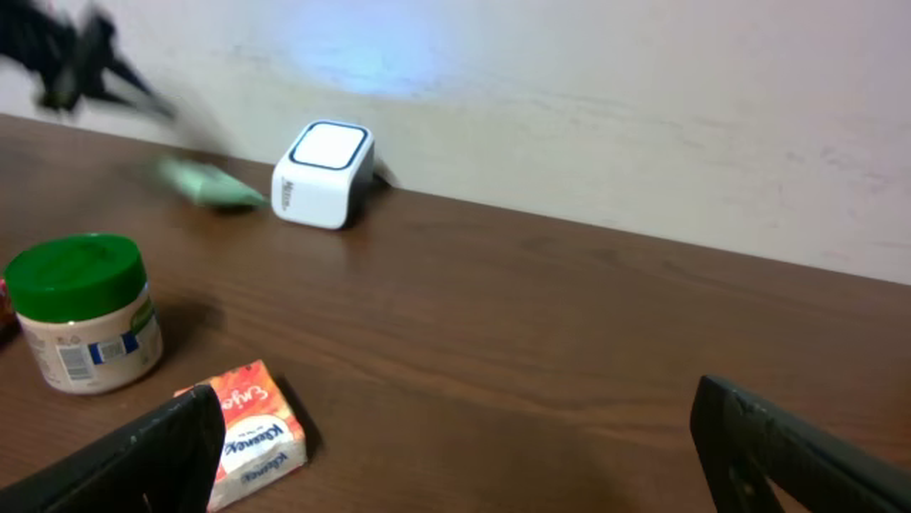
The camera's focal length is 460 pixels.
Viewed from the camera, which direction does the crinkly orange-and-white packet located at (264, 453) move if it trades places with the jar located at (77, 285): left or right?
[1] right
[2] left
2
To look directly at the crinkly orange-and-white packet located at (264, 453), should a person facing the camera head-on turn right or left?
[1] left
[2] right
2
